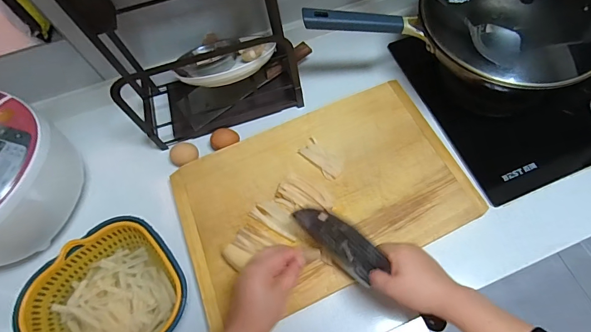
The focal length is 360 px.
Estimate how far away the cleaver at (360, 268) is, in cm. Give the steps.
Endpoints: (301, 208), (443, 330)
Real size ≈ 26.3 cm
Size in pixels = √((443 - 301)² + (330 - 208)²) = 187 px
Distance from the camera = focal length × real size / size in pixels = 360 × 26.3 / 187 = 50.6 cm
